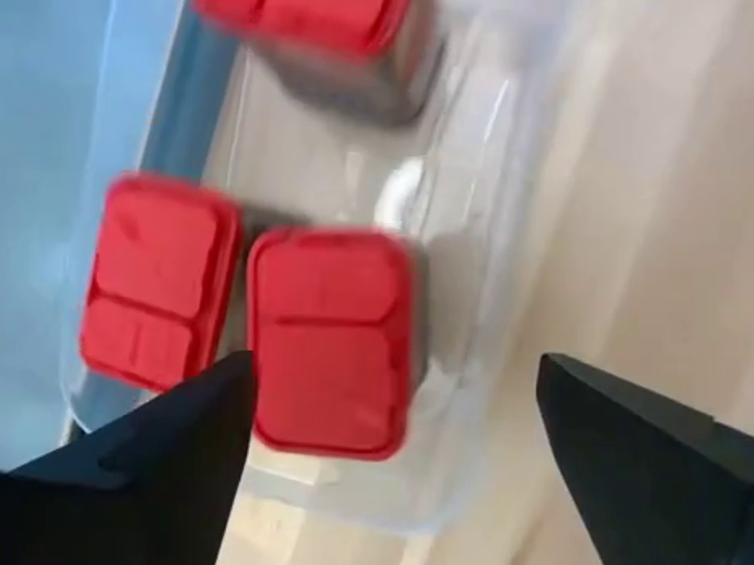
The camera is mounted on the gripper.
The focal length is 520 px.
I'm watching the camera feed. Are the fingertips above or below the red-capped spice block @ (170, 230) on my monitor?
Below
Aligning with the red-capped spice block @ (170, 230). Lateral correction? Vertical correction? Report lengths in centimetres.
5.6 centimeters left / 2.0 centimeters up
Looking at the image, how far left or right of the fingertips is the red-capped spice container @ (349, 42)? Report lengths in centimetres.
0.6 centimeters left
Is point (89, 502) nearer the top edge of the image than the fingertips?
No
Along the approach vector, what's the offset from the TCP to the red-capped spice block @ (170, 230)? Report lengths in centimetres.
Approx. 4.7 centimeters
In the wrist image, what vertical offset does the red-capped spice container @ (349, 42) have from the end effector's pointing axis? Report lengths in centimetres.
6.8 centimeters up
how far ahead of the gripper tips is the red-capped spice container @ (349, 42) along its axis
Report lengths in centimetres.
Approx. 5.1 centimeters
